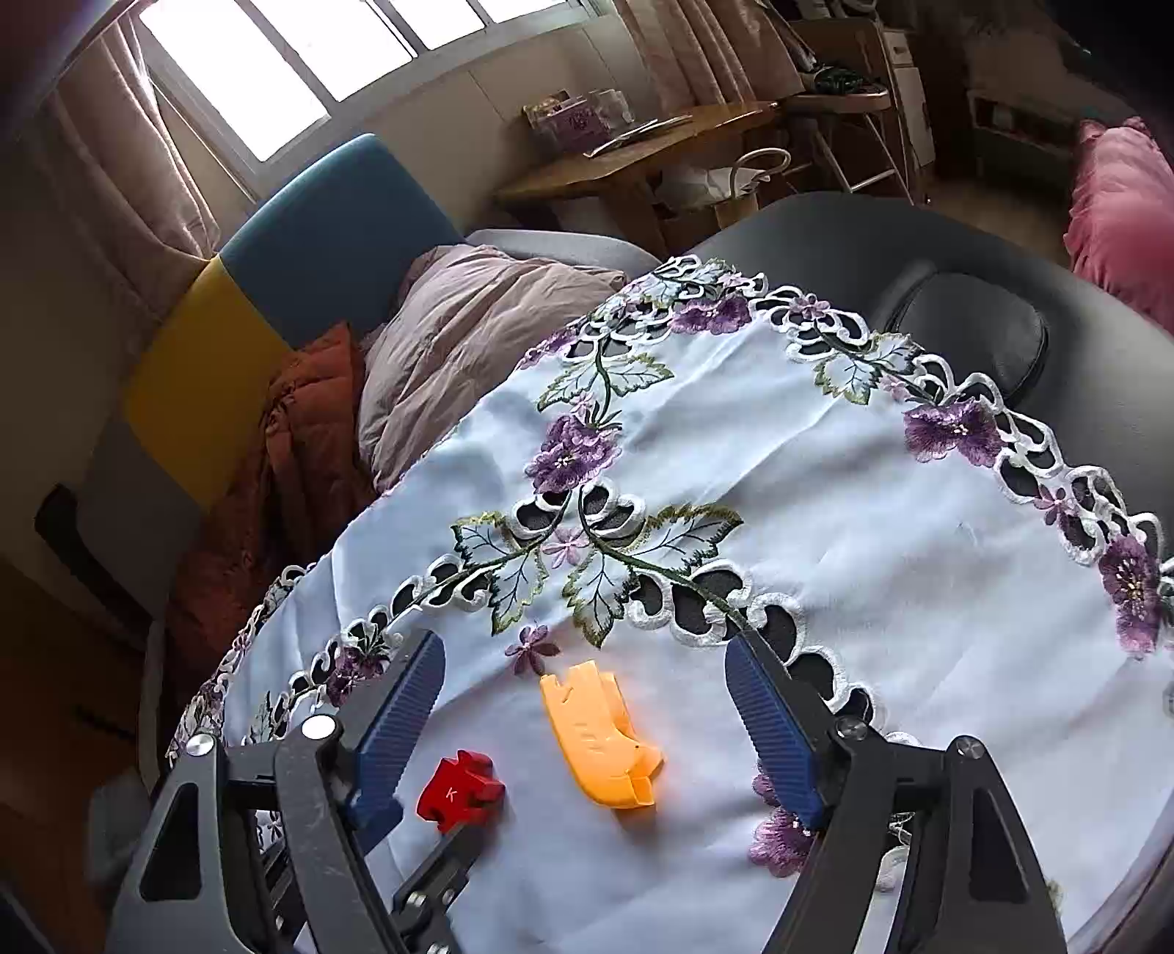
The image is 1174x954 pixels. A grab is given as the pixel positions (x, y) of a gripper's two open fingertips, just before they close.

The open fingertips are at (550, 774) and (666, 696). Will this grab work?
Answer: Yes

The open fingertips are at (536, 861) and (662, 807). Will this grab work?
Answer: No

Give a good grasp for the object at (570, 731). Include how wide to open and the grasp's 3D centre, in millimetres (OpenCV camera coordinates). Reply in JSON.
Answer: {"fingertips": [[555, 765], [657, 708]], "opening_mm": 52, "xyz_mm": [9, 95, 175]}

